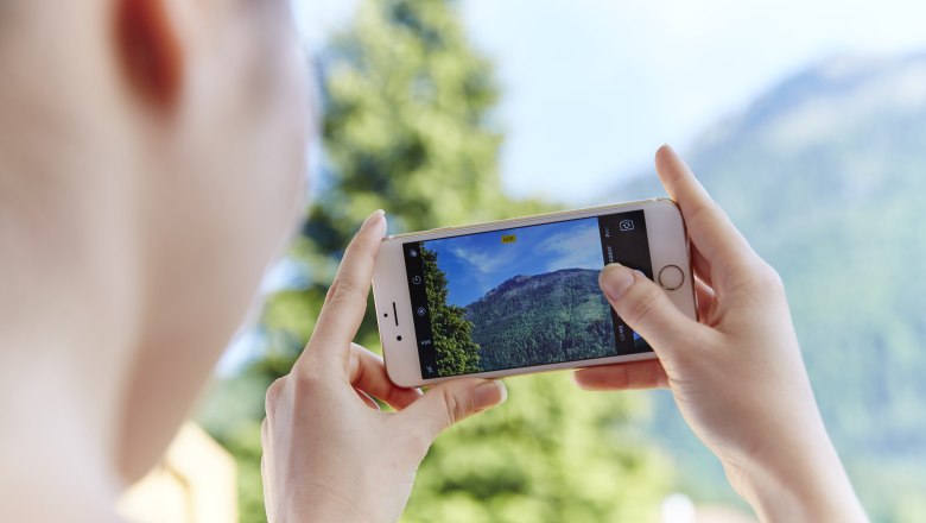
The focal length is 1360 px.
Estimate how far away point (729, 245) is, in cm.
54.7
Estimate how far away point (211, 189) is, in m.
0.328
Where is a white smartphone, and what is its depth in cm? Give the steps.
Position in the image: (522, 291)
Edges: (380, 325), (686, 256)
Span in the image = √((686 - 380)² + (325 - 256)²) = 314 px
Actual span ≈ 14.0 cm
Depth = focal length × actual span / span in the image = 1360 × 14.0 / 314 = 60.6 cm
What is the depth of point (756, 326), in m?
0.525
